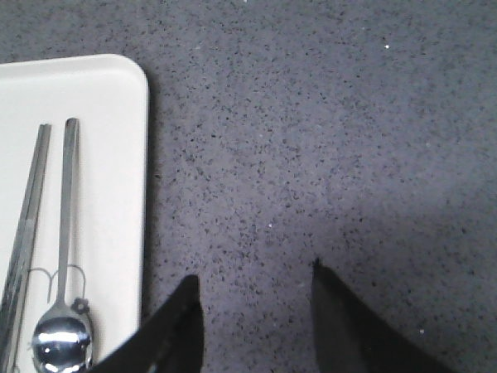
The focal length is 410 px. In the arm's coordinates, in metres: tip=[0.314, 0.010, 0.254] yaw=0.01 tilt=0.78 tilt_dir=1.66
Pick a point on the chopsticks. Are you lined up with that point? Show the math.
Chopsticks: pixel (24, 240)
Going straight down, the gripper lands at: (277, 337)
Error right in the picture ≈ -0.165 m
Error up in the picture ≈ 0.065 m
Picture right, in the arm's axes = (cos(yaw), sin(yaw)) = (cos(0.01), sin(0.01)) = (1.000, 0.010)
Picture up, in the arm's axes = (-sin(yaw), cos(yaw)) = (-0.010, 1.000)
Move = error right · picture right + error up · picture up = -0.165 · (1.000, 0.010) + 0.065 · (-0.010, 1.000) = (-0.166, 0.063) m
Target = tip + move = (0.314, 0.010) + (-0.166, 0.063) = (0.148, 0.073) m
Distance to move = √((-0.166)² + 0.063²) = 0.178 m
Lined up (within 0.02 m)? 0.178 ≥ 0.02, so no
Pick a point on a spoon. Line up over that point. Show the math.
Spoon: pixel (63, 331)
Going straight down, the gripper lands at: (277, 337)
Error right in the picture ≈ -0.125 m
Error up in the picture ≈ 0.005 m
Picture right, in the arm's axes = (cos(yaw), sin(yaw)) = (cos(0.01), sin(0.01)) = (1.000, 0.010)
Picture up, in the arm's axes = (-sin(yaw), cos(yaw)) = (-0.010, 1.000)
Move = error right · picture right + error up · picture up = -0.125 · (1.000, 0.010) + 0.005 · (-0.010, 1.000) = (-0.125, 0.004) m
Target = tip + move = (0.314, 0.010) + (-0.125, 0.004) = (0.189, 0.014) m
Distance to move = √((-0.125)² + 0.004²) = 0.125 m
Lined up before the move (within 0.02 m)? 0.125 ≥ 0.02, so no
